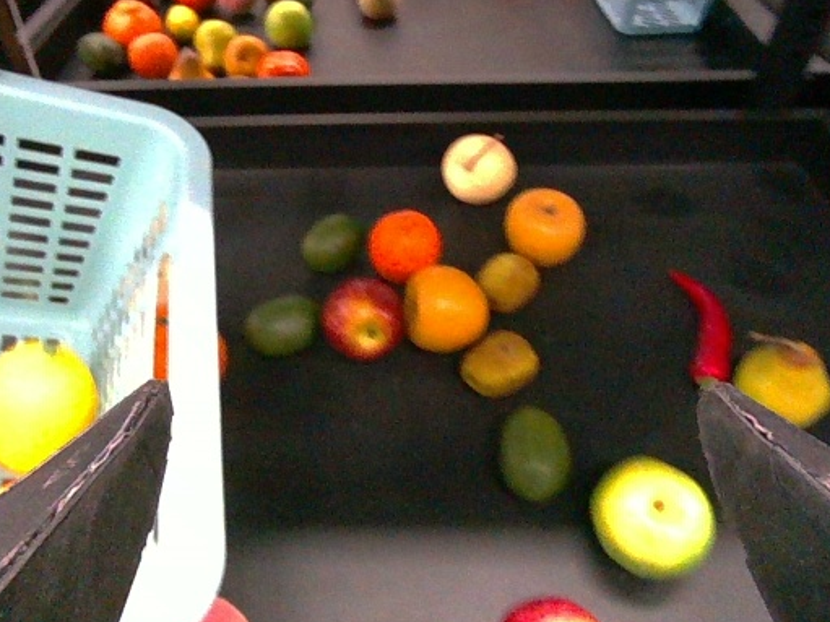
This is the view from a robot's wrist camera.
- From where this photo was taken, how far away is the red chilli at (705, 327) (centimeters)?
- The red chilli at (705, 327) sits about 67.5 centimeters away.
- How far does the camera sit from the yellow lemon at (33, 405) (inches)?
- Its depth is about 14.7 inches.
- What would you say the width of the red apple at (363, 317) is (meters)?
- Looks like 0.084 meters.
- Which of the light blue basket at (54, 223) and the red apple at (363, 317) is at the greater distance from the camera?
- That would be the red apple.
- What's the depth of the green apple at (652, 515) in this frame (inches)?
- Looks like 19.1 inches.
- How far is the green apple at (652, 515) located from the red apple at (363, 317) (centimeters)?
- About 30.9 centimeters, straight-line.
